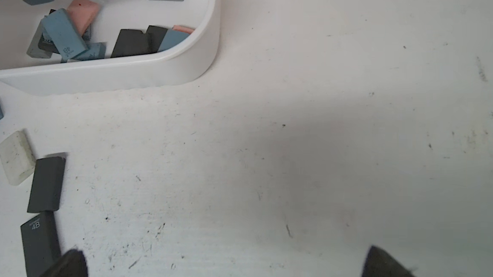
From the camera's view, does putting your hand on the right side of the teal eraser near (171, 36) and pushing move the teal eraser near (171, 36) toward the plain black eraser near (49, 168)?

yes

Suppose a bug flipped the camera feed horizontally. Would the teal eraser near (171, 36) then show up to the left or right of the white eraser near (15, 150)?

left

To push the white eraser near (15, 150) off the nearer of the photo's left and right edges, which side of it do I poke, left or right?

right

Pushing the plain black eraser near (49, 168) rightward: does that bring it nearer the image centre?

yes

